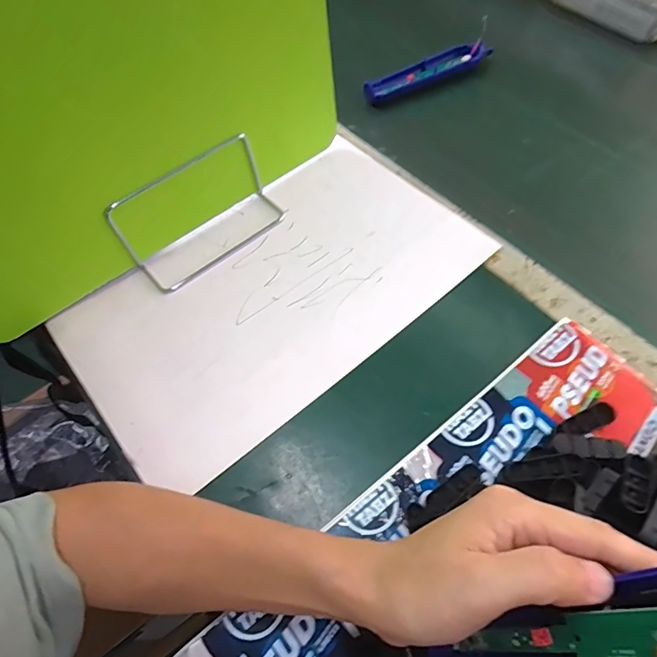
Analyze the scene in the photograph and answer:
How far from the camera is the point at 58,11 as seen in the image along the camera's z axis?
0.20 meters

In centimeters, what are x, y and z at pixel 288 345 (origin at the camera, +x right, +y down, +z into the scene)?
(-3.5, 1.5, 41.2)

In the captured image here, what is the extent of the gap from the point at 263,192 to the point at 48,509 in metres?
0.35

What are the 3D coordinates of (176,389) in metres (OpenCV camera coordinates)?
(-0.130, 0.053, 0.400)

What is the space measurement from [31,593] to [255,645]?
133 mm

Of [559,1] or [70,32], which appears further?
[559,1]

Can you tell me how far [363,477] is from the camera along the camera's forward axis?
34.1 centimetres

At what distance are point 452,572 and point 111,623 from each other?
2.355ft

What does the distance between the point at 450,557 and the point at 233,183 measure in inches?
16.13

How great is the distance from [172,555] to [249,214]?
0.35 metres

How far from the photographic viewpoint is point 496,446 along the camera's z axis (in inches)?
13.20

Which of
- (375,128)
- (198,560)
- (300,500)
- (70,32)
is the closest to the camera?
(70,32)

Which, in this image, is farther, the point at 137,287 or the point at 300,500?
the point at 137,287

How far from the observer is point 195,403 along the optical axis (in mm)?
393

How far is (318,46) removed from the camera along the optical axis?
442 mm

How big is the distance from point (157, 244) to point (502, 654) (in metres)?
0.44

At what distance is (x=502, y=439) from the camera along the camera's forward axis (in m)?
0.34

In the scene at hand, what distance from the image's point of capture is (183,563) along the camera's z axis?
0.860 feet

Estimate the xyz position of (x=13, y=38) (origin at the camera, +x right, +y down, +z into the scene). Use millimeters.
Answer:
(-115, -106, 178)

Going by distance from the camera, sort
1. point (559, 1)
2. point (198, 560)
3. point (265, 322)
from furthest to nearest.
point (559, 1), point (265, 322), point (198, 560)

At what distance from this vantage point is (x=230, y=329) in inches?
16.65

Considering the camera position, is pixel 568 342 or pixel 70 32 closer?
pixel 70 32

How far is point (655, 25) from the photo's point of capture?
1.927 ft
